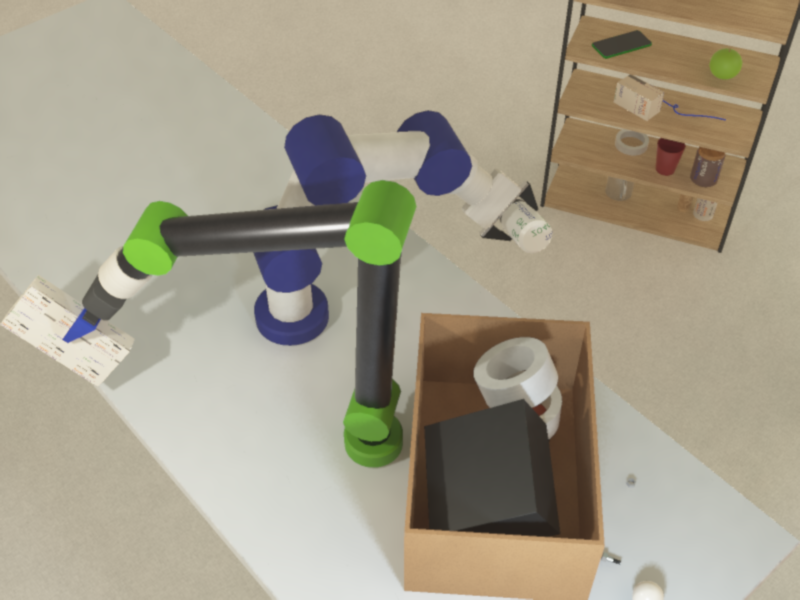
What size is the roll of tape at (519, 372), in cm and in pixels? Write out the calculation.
True size: about 11.2 cm
Edges: (481, 391), (550, 358)
Apparent size = sqrt((550 - 481)^2 + (391 - 358)^2) = 76 px
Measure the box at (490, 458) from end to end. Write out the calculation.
True size: about 17.4 cm
Edges: (487, 409), (495, 533)
Apparent size = sqrt((495 - 487)^2 + (533 - 409)^2) = 124 px
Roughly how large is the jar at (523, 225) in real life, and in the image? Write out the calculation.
True size: about 9.8 cm
Edges: (507, 209), (545, 246)
Apparent size = sqrt((545 - 507)^2 + (246 - 209)^2) = 53 px
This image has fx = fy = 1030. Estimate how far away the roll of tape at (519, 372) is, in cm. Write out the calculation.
Distance from the camera = focal length * true size / apparent size = 1030 * 11.2 / 76 = 151.8 cm
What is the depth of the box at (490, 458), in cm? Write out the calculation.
Distance from the camera = focal length * true size / apparent size = 1030 * 17.4 / 124 = 144.5 cm
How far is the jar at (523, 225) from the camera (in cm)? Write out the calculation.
Distance from the camera = focal length * true size / apparent size = 1030 * 9.8 / 53 = 190.5 cm
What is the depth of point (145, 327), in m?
1.796
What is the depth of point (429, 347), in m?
1.646
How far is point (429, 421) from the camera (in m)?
1.660
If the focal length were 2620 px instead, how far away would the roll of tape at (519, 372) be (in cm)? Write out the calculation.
Distance from the camera = focal length * true size / apparent size = 2620 * 11.2 / 76 = 386.1 cm
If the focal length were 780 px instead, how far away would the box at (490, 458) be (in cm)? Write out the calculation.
Distance from the camera = focal length * true size / apparent size = 780 * 17.4 / 124 = 109.5 cm
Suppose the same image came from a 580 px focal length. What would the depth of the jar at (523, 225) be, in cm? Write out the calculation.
Distance from the camera = focal length * true size / apparent size = 580 * 9.8 / 53 = 107.2 cm
